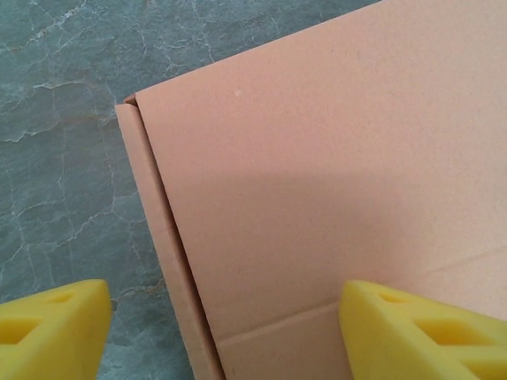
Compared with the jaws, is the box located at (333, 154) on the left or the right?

To line up with the box located at (333, 154), the gripper must shift right.

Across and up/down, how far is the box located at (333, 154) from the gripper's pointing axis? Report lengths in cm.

To line the gripper up with the box located at (333, 154) in its own frame, it should move 2.9 cm right and 3.4 cm up.

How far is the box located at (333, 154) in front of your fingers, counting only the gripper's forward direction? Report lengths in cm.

Along the gripper's pointing direction, the box located at (333, 154) lies ahead of the fingertips by 1.7 cm.

